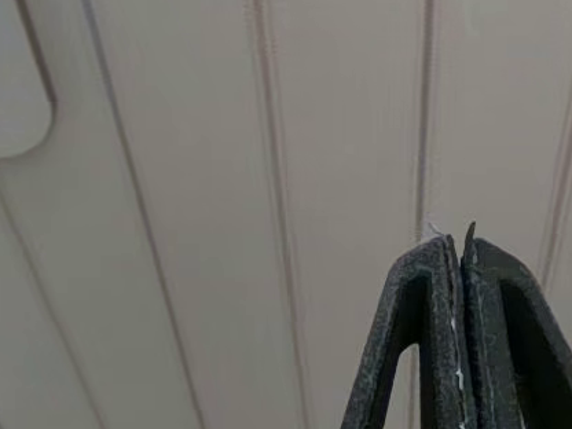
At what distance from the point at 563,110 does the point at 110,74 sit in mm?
352

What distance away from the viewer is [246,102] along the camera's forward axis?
0.732 m

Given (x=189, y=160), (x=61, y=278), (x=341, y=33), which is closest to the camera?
(x=341, y=33)

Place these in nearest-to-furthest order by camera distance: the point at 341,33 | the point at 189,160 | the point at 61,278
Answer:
the point at 341,33 → the point at 189,160 → the point at 61,278

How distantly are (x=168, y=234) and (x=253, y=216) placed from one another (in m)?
0.084

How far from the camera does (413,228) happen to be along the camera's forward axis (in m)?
0.815

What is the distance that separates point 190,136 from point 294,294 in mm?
211

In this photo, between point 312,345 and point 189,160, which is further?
point 312,345

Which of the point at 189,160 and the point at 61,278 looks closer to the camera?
the point at 189,160

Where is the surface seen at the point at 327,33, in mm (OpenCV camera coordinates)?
(32, -131, 682)

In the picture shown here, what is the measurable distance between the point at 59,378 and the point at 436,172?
50.1cm

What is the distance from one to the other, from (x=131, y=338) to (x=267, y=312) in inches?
5.96

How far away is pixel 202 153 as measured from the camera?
77.3 centimetres

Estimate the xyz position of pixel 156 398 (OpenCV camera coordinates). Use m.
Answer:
(-0.145, 0.208, 1.037)

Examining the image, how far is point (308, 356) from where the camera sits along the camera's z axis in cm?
96.3

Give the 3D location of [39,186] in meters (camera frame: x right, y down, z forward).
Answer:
(-0.210, -0.023, 0.814)

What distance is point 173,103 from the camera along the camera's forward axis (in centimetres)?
74.0

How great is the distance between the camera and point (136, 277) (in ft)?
2.916

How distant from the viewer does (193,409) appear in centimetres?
104.6

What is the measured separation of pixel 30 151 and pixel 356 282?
313mm

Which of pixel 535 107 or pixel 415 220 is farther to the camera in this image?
pixel 415 220

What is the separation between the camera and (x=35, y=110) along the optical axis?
737 mm

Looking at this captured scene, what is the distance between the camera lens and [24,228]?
2.796 feet
